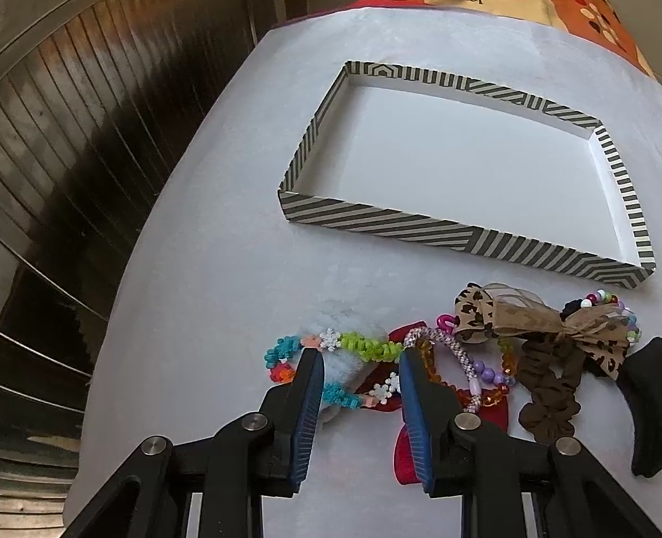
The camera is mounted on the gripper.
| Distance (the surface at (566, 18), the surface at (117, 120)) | 74 cm |
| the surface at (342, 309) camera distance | 20 cm |
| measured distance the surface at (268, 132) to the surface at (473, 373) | 30 cm |
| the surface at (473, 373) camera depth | 19 cm |
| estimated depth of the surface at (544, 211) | 27 cm |
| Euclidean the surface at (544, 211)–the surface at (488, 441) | 27 cm |
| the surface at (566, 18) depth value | 37 cm |
